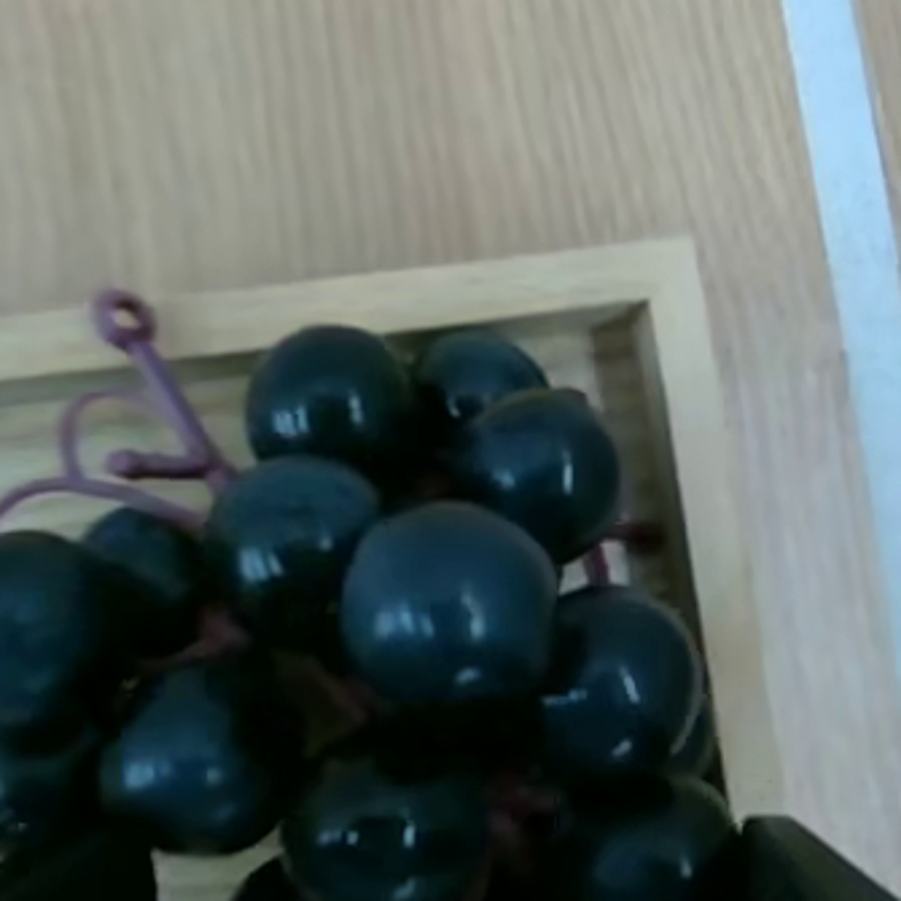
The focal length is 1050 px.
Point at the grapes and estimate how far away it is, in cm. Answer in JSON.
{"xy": [426, 606], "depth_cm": 9.2}
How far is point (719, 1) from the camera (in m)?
0.167
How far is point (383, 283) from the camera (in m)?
0.138
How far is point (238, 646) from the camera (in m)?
0.116
